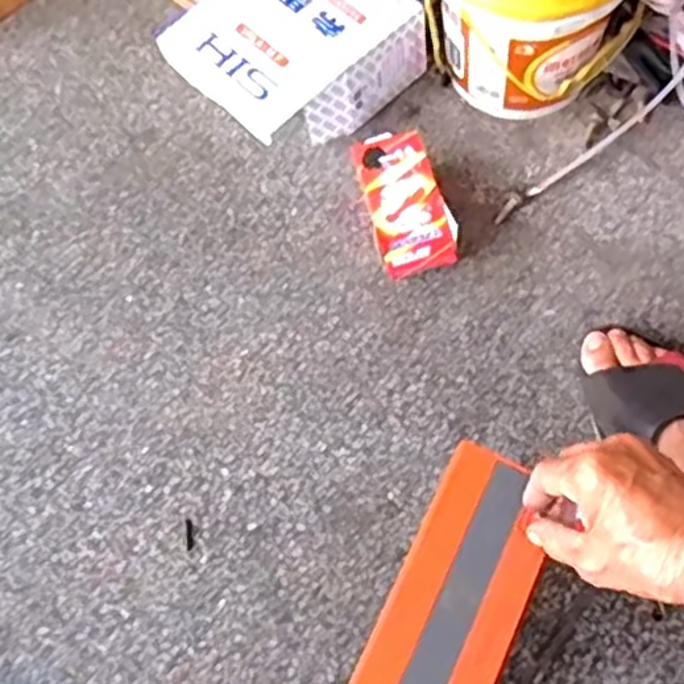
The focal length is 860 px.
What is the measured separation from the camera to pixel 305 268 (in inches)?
30.79

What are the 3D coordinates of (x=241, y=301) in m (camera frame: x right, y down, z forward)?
(-0.088, -0.037, 0.776)

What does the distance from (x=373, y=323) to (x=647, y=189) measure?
11.22 inches

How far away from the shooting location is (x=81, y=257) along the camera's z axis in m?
0.806

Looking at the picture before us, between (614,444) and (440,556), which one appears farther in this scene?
(440,556)

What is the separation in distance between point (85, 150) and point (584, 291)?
19.40 inches

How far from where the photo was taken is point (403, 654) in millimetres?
498

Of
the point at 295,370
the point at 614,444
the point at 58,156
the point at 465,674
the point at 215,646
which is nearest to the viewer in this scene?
the point at 614,444

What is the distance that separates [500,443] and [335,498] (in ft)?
0.463

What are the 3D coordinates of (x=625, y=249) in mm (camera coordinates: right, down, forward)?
(255, -83, 758)

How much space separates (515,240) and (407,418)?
194 mm

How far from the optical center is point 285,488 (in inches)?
27.82

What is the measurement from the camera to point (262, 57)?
76.4 centimetres

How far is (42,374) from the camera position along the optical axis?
2.509ft

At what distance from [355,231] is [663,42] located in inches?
13.62

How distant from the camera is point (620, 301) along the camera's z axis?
2.424ft

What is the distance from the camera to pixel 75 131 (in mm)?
860

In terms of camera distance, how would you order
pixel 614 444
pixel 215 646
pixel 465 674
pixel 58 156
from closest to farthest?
pixel 614 444
pixel 465 674
pixel 215 646
pixel 58 156

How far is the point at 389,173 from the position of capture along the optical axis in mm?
730

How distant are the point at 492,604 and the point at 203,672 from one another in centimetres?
26.1

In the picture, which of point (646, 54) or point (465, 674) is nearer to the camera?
point (465, 674)

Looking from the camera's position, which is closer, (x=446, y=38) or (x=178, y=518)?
(x=178, y=518)

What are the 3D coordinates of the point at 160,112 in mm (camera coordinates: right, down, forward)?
(-178, -226, 859)
